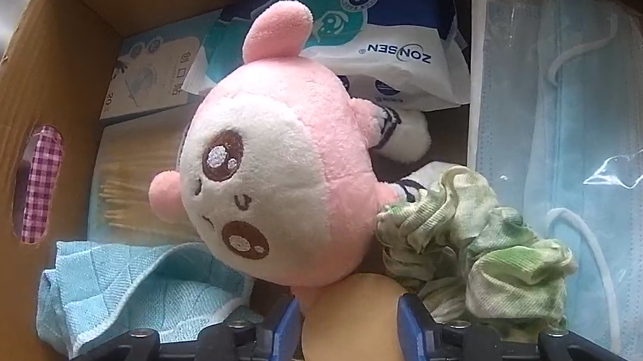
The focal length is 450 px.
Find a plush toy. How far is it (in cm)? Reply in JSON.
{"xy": [275, 181], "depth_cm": 15.1}
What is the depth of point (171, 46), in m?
0.267
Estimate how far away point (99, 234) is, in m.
0.258
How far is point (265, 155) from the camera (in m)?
0.150
